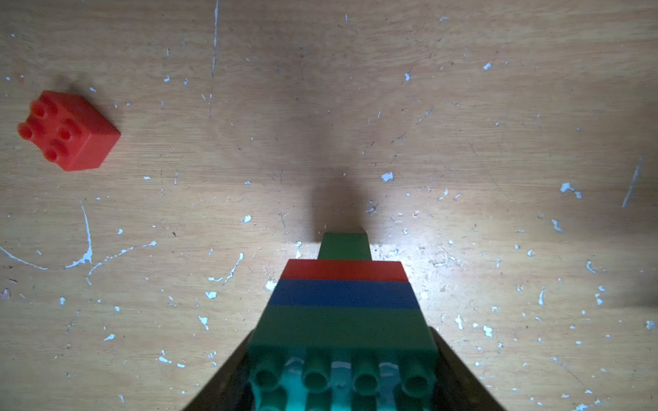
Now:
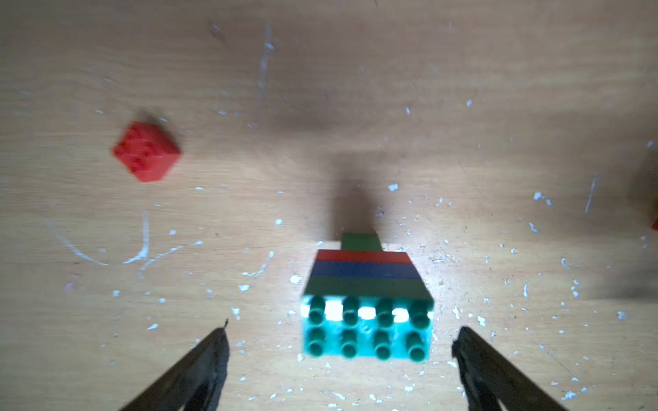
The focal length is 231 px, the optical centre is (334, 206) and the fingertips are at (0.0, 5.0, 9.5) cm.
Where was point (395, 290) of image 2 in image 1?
[382, 334]
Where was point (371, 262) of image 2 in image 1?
[355, 279]
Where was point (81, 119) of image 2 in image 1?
out of view
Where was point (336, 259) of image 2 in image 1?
[309, 276]
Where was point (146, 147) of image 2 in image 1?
[65, 125]
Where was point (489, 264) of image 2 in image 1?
[500, 268]
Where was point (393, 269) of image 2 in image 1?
[383, 290]
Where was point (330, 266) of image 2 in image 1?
[299, 288]
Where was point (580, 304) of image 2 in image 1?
[603, 313]
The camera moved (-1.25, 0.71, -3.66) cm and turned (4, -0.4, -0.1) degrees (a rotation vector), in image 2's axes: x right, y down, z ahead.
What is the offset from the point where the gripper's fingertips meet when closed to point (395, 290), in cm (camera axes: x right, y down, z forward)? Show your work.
Match in image 1: (382, 334)
Lens distortion: small
Corrected for the turn = (382, 334) rotated by (-4, 0.4, 0.1) degrees = (386, 356)
Parallax in y = 356 − 290 = 66 px
Pixels from centre = 356 − 206 = 150 px
Depth = (focal length × move down − pixels from centre × move ahead) ÷ parallax = (231 × 0.71 − 150 × (-3.66)) ÷ 66 = (164.01 − (-549)) ÷ 66 = 713.01 ÷ 66 = 10.8 cm
Right of the camera ≈ 2.9 cm
Down from the camera ≈ 3.7 cm
Offset = (right, down, depth) − fingertips = (2.9, 3.7, 10.8) − (0.0, 5.0, 9.5) = (2.9, -1.3, 1.3) cm
Between the fingers? no
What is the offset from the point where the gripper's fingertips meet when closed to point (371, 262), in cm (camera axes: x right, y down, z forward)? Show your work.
Match in image 1: (355, 279)
Lens distortion: small
Corrected for the turn = (355, 279) rotated by (-4, 0.4, 0.1) degrees = (357, 297)
Parallax in y = 297 − 262 = 35 px
Pixels from centre = 297 − 206 = 91 px
Depth = (focal length × move down − pixels from centre × move ahead) ÷ parallax = (231 × 0.71 − 91 × (-3.66)) ÷ 35 = (164.01 − (-333.06)) ÷ 35 = 497.07 ÷ 35 = 14.2 cm
Right of the camera ≈ 2.3 cm
Down from the camera ≈ 3.2 cm
Offset = (right, down, depth) − fingertips = (2.3, 3.2, 14.2) − (0.0, 5.0, 9.5) = (2.3, -1.8, 4.7) cm
Between the fingers? no
